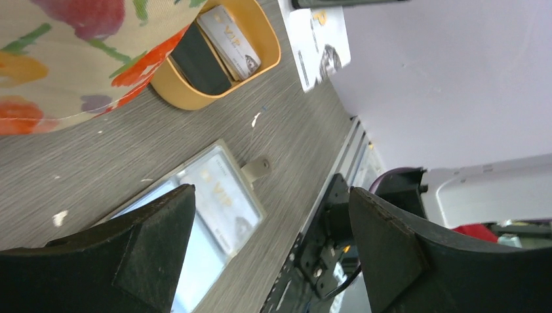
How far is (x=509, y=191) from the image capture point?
0.271 m

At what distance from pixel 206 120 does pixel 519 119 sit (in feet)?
1.864

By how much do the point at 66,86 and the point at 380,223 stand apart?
0.124 meters

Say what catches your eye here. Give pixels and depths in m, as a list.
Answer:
- white credit card (319, 41): 0.194 m
- black card (198, 61): 0.299 m

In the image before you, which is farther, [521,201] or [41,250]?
[521,201]

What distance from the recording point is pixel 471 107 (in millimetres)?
540

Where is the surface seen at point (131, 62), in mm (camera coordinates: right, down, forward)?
(-52, -34, 102)

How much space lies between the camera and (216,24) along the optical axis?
1.089 feet

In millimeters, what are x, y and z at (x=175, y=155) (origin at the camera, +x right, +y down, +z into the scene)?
(-93, -1, 261)

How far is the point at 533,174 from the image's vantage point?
260 millimetres

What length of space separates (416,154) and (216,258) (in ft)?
1.795

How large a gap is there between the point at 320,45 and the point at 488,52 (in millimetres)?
450

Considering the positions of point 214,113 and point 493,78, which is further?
point 493,78

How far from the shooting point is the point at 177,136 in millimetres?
268

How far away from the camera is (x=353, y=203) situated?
5.45 inches

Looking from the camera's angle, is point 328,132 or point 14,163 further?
point 328,132

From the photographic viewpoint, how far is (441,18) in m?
0.480

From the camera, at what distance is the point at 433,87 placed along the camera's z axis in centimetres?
55.0
